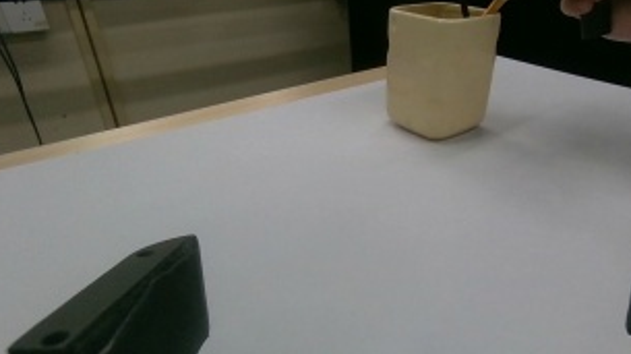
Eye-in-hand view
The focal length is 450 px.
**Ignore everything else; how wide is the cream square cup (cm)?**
9.7

